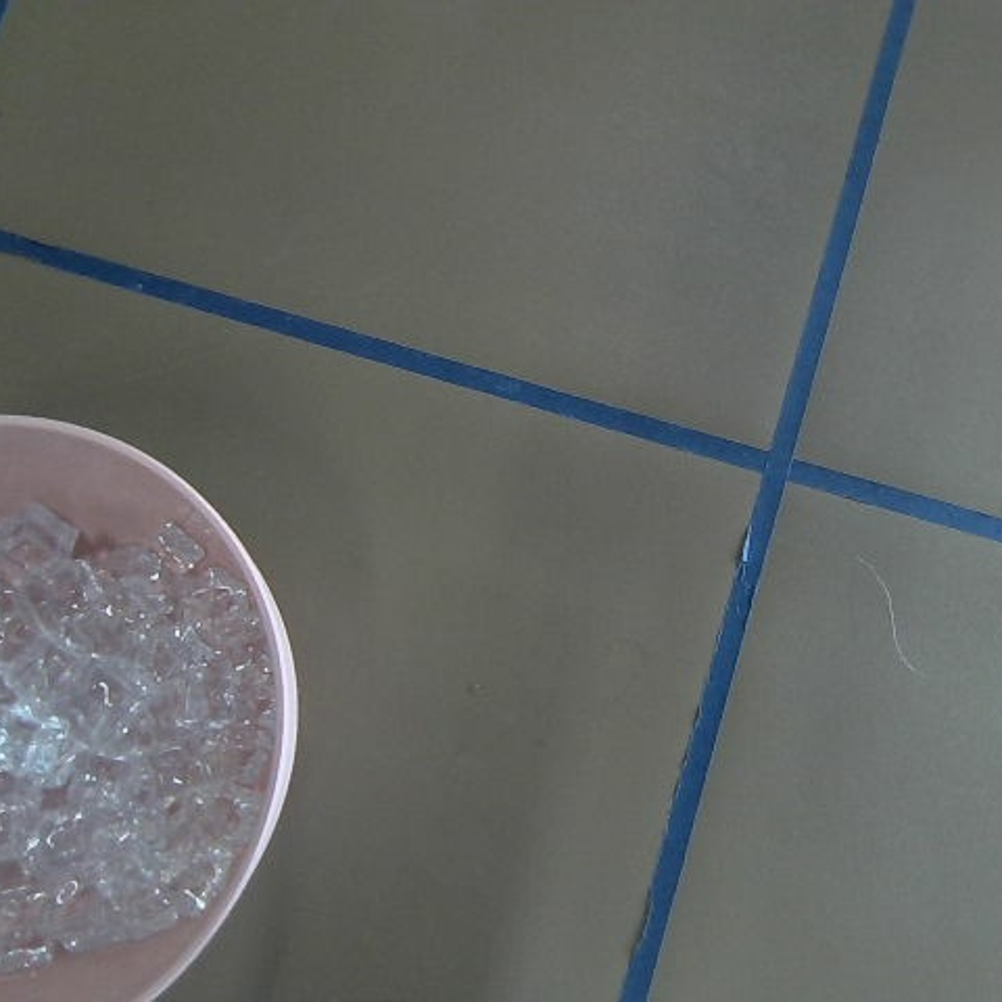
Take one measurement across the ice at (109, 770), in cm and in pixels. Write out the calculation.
True size ≈ 14.0 cm
Opposite edges: (109, 550), (109, 944)
Size in the image = 944 - 550 = 394 px
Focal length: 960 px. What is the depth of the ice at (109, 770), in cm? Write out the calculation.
Distance from the camera = focal length · true size / size in the image = 960 · 14.0 / 394 = 34.1 cm
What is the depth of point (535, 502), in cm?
40.7
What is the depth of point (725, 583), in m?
0.40
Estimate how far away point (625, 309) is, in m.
0.42
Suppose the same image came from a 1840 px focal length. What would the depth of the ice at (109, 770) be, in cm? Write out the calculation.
Distance from the camera = focal length · true size / size in the image = 1840 · 14.0 / 394 = 65.4 cm
